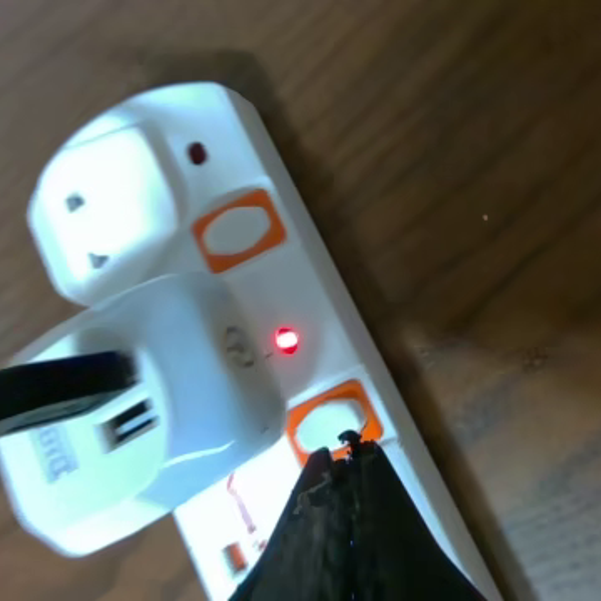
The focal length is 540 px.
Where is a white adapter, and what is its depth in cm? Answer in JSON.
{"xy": [106, 468], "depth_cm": 11.5}
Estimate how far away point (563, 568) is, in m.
0.138
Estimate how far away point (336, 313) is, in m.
0.143
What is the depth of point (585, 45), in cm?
13.7
